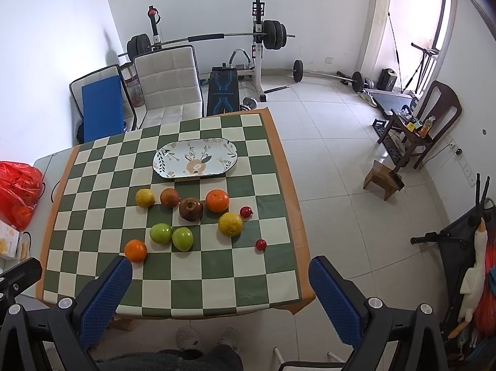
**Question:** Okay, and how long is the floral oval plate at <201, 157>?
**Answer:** 0.269 meters

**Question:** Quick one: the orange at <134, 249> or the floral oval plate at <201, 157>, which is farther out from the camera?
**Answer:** the floral oval plate

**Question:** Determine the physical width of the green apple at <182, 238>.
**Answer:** 0.052 meters

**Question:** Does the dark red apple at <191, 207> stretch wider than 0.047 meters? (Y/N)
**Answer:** Y

